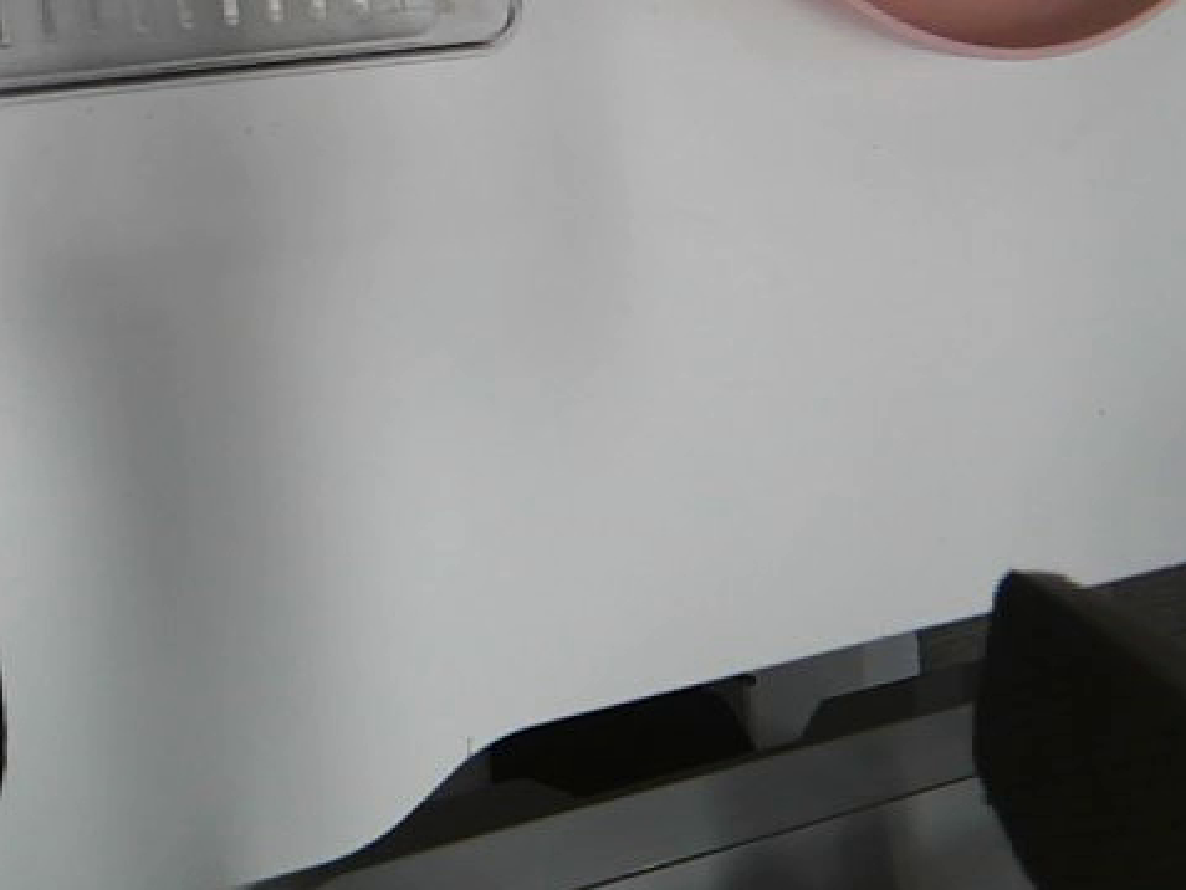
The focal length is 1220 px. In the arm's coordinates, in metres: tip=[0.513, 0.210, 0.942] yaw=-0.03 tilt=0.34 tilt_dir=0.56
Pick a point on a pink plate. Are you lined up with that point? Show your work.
Pink plate: pixel (946, 6)
Spot straight below the gripper: (245, 323)
Error right in the image ≈ 0.195 m
Error up in the image ≈ 0.088 m
Image right, in the arm's axes = (cos(yaw), sin(yaw)) = (cos(-0.03), sin(-0.03)) = (1.000, -0.030)
Image up, in the arm's axes = (-sin(yaw), cos(yaw)) = (0.030, 1.000)
Move = error right * image right + error up * image up = 0.195 * (1.000, -0.030) + 0.088 * (0.030, 1.000) = (0.198, 0.082) m
New position = tip + move = (0.513, 0.210) + (0.198, 0.082) = (0.711, 0.292) m
Distance to move = sqrt(0.198^2 + 0.082^2) = 0.214 m
Lined up (within 0.02 m)? 0.214 >= 0.02, so no
